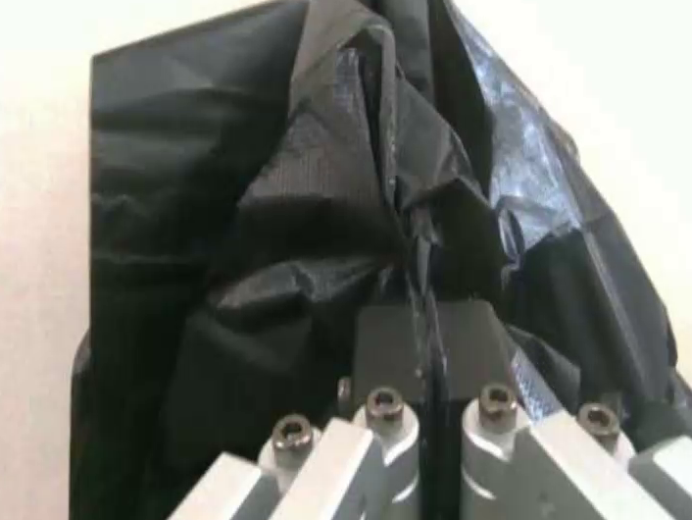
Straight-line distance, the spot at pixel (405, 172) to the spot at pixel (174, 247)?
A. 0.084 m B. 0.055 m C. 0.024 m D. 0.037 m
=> A
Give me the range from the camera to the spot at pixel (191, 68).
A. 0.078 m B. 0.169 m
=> B
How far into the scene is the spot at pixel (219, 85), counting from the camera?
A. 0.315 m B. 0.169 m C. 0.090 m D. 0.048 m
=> B
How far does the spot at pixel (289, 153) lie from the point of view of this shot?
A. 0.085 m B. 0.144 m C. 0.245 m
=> B
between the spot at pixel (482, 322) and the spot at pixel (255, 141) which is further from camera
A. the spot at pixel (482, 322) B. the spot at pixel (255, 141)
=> B
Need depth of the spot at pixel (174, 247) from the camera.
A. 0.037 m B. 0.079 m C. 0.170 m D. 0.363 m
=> C
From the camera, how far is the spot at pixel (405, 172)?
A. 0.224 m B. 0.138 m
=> B
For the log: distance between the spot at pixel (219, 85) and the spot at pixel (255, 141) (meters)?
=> 0.019 m.
